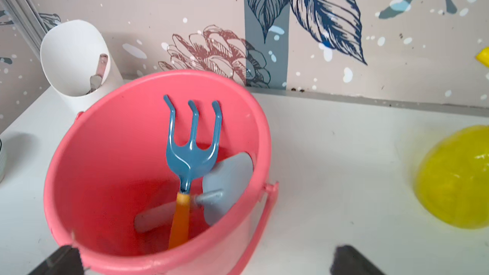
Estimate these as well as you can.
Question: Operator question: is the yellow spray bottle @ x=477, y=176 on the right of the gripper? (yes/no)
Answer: yes

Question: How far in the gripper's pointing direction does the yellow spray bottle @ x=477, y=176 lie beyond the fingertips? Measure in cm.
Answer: 15.1 cm

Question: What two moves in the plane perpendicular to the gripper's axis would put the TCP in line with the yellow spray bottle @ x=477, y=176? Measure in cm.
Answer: right by 28.0 cm, then down by 8.9 cm

